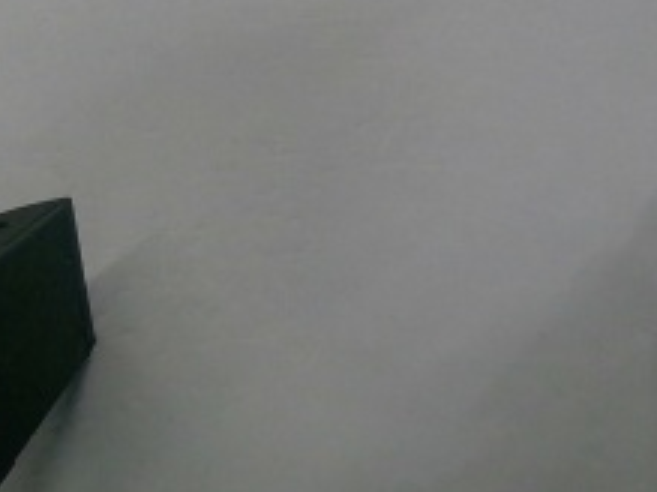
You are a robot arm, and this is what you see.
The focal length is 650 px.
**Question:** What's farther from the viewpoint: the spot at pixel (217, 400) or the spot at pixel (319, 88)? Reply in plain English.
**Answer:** Of the spot at pixel (217, 400) and the spot at pixel (319, 88), the more distant from the viewpoint is the spot at pixel (319, 88).

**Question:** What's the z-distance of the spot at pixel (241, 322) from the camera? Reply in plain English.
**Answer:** The distance from the camera to the spot at pixel (241, 322) comes out to 100 mm.

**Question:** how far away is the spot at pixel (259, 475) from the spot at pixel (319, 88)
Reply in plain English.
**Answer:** The distance separating the spot at pixel (319, 88) and the spot at pixel (259, 475) is roughly 66 mm.

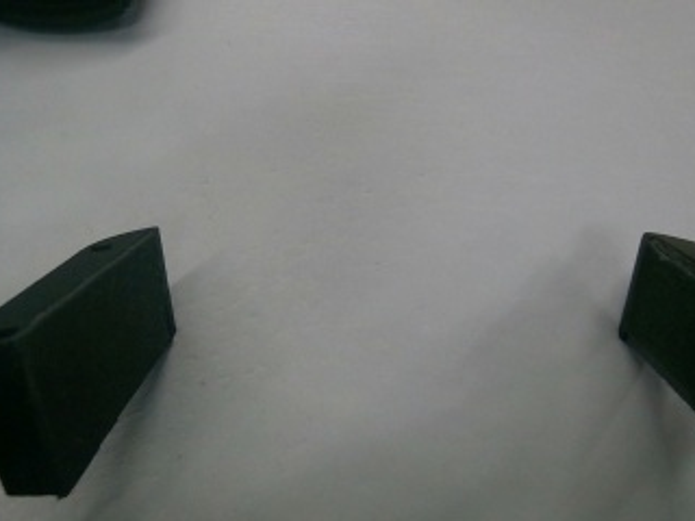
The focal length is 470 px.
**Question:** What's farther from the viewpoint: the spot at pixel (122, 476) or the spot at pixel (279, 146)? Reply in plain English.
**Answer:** Of the spot at pixel (122, 476) and the spot at pixel (279, 146), the more distant from the viewpoint is the spot at pixel (279, 146).

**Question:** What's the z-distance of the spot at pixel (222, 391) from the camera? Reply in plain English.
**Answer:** The distance from the camera to the spot at pixel (222, 391) comes out to 93 mm.

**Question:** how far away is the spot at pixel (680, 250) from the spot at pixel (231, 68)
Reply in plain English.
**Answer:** The distance separating the spot at pixel (231, 68) and the spot at pixel (680, 250) is roughly 111 mm.

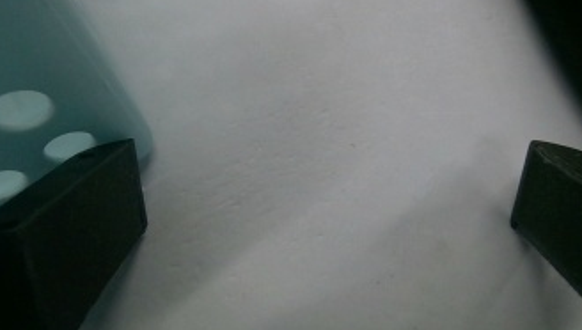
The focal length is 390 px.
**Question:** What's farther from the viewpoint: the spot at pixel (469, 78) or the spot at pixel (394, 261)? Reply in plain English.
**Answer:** Of the spot at pixel (469, 78) and the spot at pixel (394, 261), the more distant from the viewpoint is the spot at pixel (469, 78).

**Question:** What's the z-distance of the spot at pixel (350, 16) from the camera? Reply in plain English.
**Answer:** The distance from the camera to the spot at pixel (350, 16) comes out to 123 mm.

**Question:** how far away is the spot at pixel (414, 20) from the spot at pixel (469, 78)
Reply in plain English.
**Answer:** The distance separating the spot at pixel (469, 78) and the spot at pixel (414, 20) is roughly 27 mm.

